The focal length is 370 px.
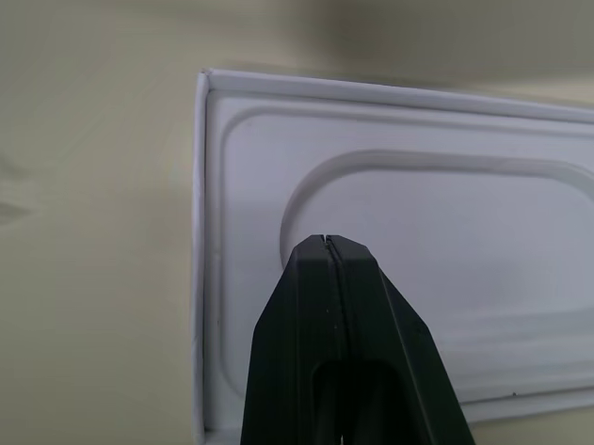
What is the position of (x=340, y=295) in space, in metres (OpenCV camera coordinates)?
(0.008, 0.013, 0.067)

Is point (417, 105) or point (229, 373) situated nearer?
point (229, 373)

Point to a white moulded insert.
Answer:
[438, 242]

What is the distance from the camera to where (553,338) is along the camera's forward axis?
0.12 m

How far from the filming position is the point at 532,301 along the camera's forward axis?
12.0cm

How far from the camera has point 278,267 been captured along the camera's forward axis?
0.336 ft

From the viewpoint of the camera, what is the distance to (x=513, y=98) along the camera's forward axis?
0.13 m

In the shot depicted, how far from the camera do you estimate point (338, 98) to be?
0.393 feet

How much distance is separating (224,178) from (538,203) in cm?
10.9

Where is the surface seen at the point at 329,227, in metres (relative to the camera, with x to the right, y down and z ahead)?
(0.009, 0.001, 0.111)

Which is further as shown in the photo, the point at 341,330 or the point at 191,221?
the point at 191,221

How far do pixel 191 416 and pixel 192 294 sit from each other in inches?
1.15

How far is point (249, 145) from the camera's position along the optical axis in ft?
0.36

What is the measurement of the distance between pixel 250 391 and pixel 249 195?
0.195 ft

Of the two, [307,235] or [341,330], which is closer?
[341,330]

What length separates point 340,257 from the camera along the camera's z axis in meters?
0.08

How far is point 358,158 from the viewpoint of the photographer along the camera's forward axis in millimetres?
118

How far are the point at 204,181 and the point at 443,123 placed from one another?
0.08m
